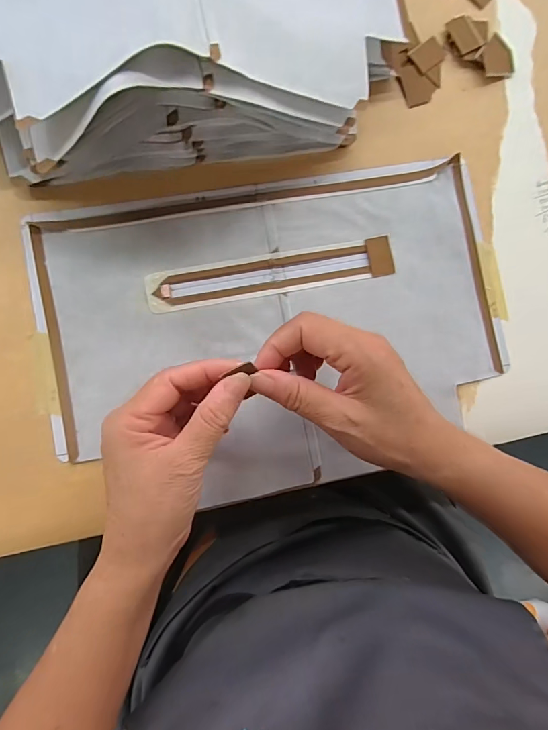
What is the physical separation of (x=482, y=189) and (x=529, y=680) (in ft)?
1.148

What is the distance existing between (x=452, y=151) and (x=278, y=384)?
0.268 meters

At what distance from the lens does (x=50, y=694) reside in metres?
0.263

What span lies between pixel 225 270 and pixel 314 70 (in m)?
0.152

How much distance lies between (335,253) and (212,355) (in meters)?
0.132

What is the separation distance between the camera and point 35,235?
1.047ft

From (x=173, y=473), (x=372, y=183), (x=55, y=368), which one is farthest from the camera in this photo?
(x=372, y=183)

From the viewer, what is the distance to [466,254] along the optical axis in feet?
1.173

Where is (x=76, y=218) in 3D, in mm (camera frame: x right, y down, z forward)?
(-155, -115, 326)

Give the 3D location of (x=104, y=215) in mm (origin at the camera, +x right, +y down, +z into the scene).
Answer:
(-134, -118, 329)

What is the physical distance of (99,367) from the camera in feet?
1.064

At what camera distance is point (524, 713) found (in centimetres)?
18.3

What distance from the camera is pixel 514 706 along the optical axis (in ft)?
0.610

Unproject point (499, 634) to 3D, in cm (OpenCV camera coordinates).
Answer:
(12.7, 15.2, 23.5)

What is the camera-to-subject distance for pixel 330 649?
228 millimetres

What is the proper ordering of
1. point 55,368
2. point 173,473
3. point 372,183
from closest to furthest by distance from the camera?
point 173,473
point 55,368
point 372,183

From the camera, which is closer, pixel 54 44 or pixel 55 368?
pixel 54 44

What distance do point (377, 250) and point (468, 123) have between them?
140 mm

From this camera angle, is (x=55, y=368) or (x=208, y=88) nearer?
(x=208, y=88)

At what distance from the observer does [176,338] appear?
330mm

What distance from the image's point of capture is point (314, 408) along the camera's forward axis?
0.247m

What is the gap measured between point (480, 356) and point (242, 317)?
20.5 cm

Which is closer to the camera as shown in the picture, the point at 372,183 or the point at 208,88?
the point at 208,88
